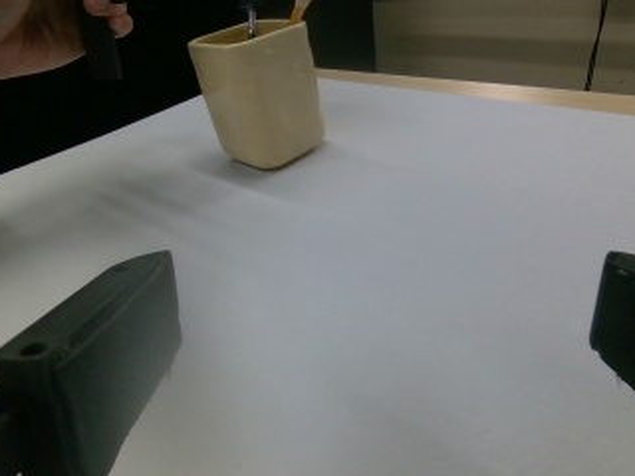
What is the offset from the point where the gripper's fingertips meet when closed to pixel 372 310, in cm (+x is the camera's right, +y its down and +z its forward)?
(1.3, 3.2, 11.8)

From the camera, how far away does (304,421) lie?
7.32 inches

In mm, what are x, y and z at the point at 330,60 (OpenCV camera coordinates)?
(40, -525, 1271)

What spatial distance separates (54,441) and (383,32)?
1.79m

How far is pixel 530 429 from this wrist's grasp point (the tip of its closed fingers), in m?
0.11

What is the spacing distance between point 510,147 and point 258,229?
21.2 cm

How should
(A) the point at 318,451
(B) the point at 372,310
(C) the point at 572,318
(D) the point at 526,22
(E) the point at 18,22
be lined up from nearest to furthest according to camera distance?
(A) the point at 318,451, (C) the point at 572,318, (B) the point at 372,310, (E) the point at 18,22, (D) the point at 526,22

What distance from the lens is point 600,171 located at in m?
0.29

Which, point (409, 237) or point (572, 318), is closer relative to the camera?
point (572, 318)

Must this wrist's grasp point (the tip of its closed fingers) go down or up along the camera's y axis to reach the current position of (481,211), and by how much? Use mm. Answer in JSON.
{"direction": "up", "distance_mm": 24}

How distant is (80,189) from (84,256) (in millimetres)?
139

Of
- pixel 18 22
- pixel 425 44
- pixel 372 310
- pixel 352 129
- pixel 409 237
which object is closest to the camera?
pixel 372 310

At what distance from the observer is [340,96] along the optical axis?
20.61 inches

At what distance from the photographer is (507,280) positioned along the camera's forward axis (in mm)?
225

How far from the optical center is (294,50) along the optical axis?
1.155 feet

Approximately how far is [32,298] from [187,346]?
0.14m

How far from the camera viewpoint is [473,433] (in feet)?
0.54

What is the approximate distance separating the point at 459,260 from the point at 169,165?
32.1 cm

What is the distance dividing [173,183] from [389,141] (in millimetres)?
205

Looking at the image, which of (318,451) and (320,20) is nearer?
(318,451)

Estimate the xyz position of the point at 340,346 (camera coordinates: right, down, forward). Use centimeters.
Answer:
(1.2, 5.4, 21.5)

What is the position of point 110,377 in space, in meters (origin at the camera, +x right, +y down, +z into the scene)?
(-0.032, 0.022, 0.069)

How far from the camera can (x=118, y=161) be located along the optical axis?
19.22 inches

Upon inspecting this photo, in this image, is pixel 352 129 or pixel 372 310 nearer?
pixel 372 310

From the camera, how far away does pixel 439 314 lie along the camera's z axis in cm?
21.7

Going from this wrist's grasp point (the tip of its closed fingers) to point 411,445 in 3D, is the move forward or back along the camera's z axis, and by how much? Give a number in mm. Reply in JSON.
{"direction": "forward", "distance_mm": 55}

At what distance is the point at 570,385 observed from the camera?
0.17 metres
